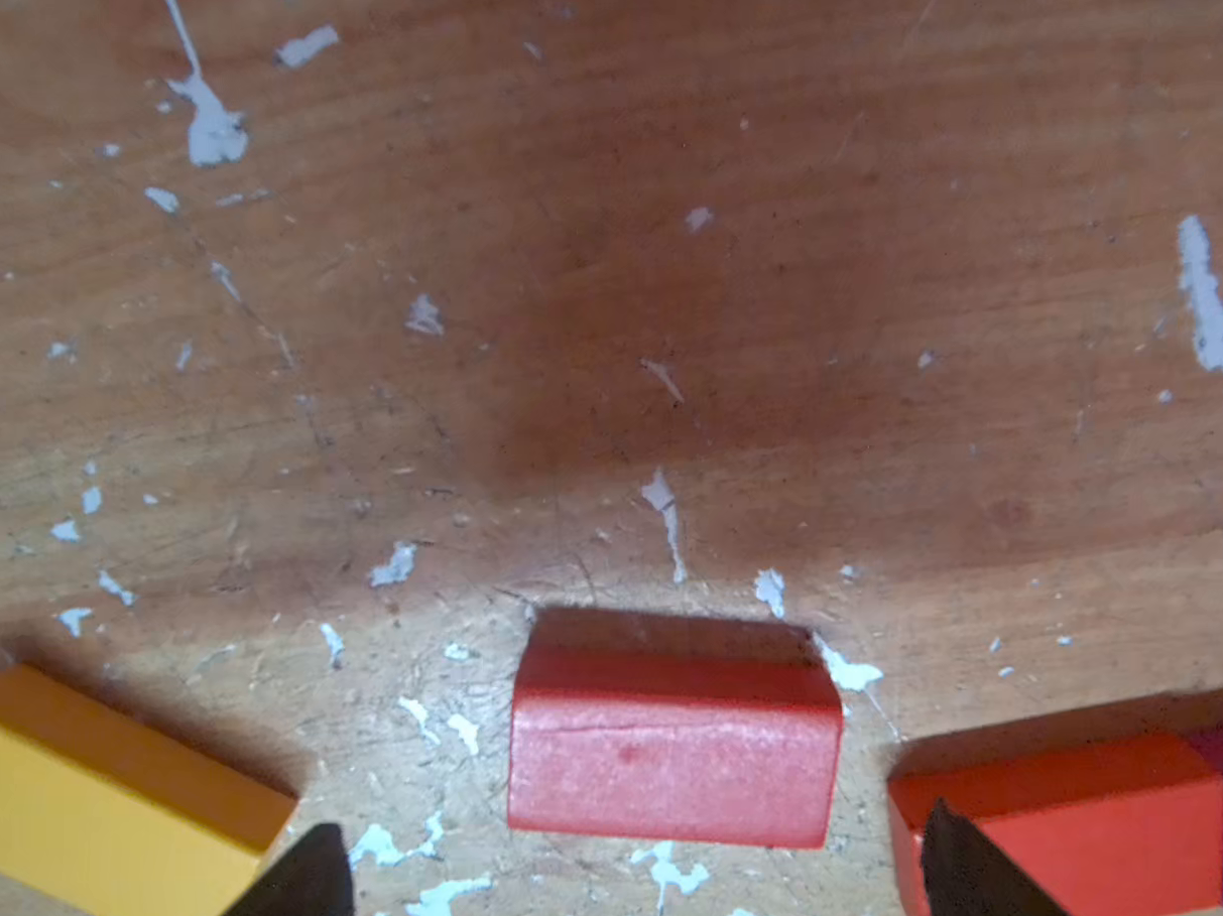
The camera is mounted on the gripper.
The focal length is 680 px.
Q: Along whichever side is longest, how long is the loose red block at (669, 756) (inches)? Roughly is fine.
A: About 2 in.
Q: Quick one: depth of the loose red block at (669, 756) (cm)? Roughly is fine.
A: About 12 cm.
